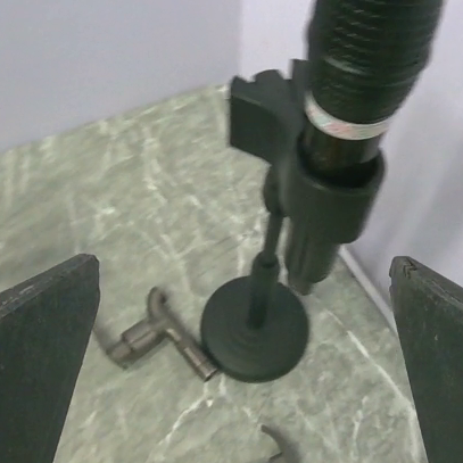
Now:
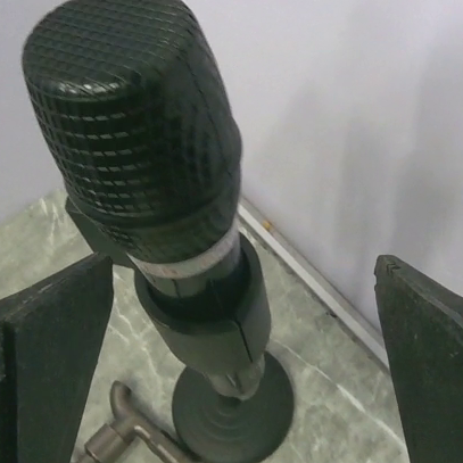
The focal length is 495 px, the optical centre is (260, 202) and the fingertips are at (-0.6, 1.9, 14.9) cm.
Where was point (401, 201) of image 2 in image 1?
[447, 177]
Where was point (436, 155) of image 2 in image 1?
out of view
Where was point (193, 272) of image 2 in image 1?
[354, 137]
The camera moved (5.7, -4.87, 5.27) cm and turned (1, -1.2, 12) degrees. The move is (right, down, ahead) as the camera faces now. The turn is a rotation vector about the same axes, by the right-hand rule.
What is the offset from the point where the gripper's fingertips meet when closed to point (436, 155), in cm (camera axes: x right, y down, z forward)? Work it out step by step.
Match in image 1: out of view, so can't triangulate
Estimated depth ≈ 30.4 cm
Right of the camera = (x - centre x) · depth / focal length = (436 - 260) · 30.4 / 495 = 10.8 cm
Down from the camera = (y - centre y) · depth / focal length = (155 - 202) · 30.4 / 495 = -2.9 cm
Offset = (right, down, depth) - fingertips = (10.8, -2.9, 30.4) - (-0.6, 1.9, 14.9) = (11.4, -4.8, 15.5) cm
Is that point where the fingertips would close? no
